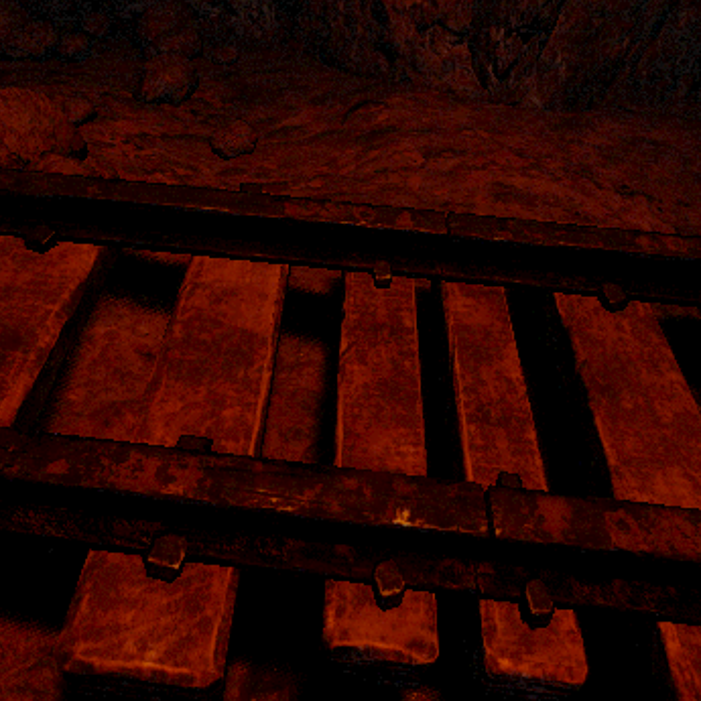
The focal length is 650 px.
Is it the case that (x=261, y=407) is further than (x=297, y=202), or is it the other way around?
(x=297, y=202)

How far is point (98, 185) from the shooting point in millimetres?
1364

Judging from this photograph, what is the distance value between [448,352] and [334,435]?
0.32m

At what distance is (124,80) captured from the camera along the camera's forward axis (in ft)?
8.41

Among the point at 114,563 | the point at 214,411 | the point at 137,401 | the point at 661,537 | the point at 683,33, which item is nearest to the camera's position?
the point at 114,563

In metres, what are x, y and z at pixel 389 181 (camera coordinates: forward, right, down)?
(2.15, 0.11, -0.52)

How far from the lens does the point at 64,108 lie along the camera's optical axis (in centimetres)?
203

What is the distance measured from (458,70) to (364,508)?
2.25 m

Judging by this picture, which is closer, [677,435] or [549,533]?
[549,533]

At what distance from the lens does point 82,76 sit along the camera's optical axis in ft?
8.15

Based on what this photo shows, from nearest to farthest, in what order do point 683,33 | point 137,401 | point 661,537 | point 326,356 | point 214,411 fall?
point 661,537
point 214,411
point 137,401
point 326,356
point 683,33

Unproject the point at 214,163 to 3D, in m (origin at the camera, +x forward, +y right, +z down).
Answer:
(2.16, -0.46, -0.61)

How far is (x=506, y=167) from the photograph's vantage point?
2.27 metres

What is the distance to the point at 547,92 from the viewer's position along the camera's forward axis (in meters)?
2.72

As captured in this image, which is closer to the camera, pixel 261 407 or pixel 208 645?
pixel 208 645

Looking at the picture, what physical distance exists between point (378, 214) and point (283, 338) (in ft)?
1.17

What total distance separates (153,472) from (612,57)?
270 cm

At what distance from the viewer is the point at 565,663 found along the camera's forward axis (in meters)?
0.82

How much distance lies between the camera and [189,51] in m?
2.84

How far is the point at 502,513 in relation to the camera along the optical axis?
87 centimetres

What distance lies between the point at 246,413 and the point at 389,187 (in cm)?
127

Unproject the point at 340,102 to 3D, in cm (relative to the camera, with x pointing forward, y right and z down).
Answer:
(262, -6, -94)

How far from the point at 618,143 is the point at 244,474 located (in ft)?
7.27
